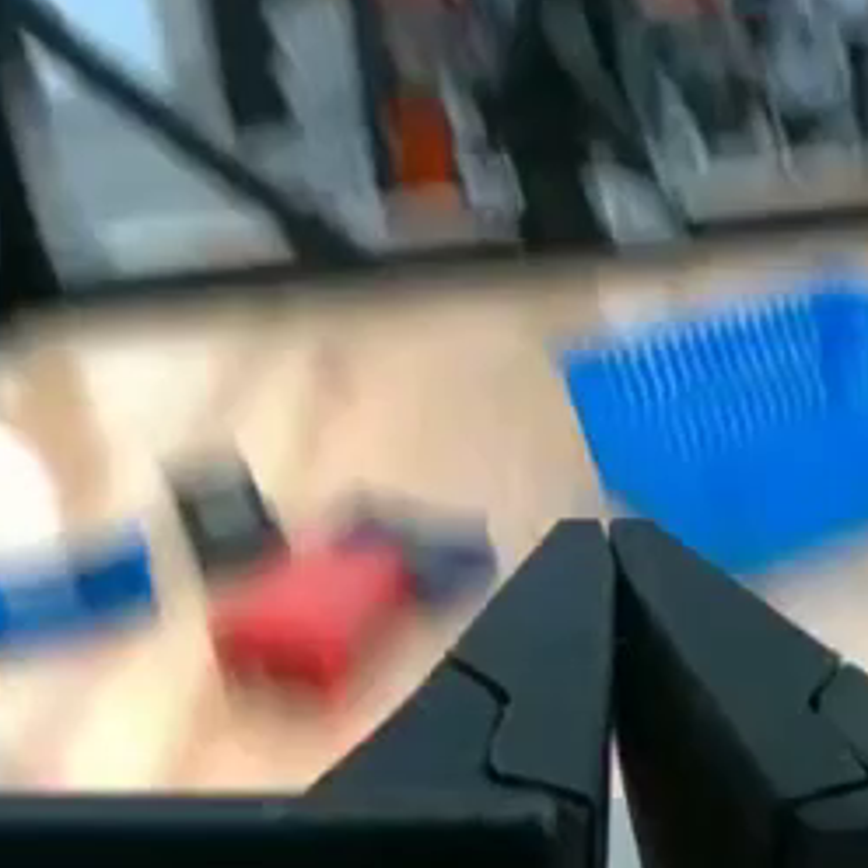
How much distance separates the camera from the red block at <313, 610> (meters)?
0.356 meters

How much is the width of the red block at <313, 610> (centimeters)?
6.3 centimeters

